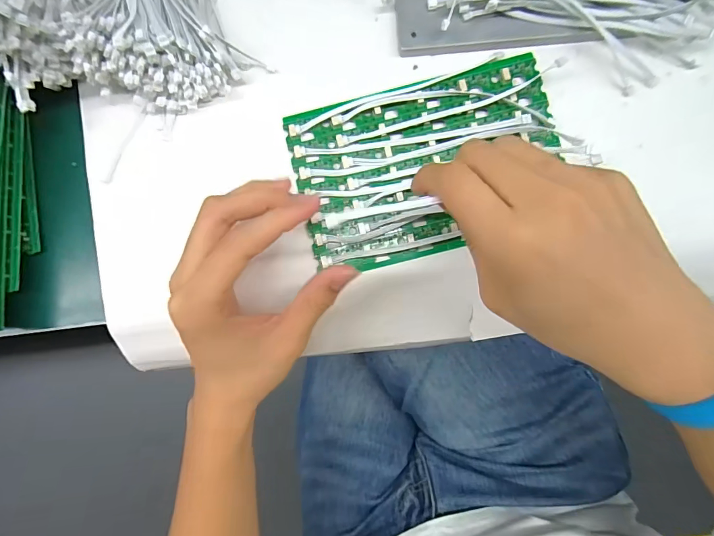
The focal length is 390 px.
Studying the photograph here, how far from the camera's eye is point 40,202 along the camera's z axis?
285 millimetres

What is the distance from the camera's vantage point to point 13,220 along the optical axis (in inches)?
10.66

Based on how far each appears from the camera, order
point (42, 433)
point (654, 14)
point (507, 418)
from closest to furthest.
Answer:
1. point (654, 14)
2. point (507, 418)
3. point (42, 433)

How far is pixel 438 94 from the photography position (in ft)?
0.90

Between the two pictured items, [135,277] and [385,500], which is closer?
[135,277]

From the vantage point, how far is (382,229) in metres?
0.27

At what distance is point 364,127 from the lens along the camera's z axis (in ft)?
0.91

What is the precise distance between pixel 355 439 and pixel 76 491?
6.492 ft

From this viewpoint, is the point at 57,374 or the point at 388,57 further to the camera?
the point at 57,374

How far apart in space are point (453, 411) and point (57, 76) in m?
0.41

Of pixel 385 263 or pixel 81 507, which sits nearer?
pixel 385 263

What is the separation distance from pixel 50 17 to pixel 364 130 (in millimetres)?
207

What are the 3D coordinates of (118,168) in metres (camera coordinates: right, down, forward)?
(-0.176, -0.074, 0.287)

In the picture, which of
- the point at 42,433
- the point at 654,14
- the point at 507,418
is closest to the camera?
the point at 654,14

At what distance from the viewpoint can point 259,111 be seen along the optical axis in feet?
0.92

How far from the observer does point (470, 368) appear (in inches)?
13.96

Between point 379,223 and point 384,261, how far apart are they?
0.089ft

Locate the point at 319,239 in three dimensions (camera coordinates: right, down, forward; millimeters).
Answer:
(-26, -19, 270)

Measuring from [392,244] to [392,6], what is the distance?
0.562 ft

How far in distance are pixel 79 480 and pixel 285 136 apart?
2.12 m

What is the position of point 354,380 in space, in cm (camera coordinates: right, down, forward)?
(-0.3, 12.2, 42.0)

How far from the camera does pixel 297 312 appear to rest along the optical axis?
0.707 feet

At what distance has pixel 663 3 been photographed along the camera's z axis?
0.26 metres
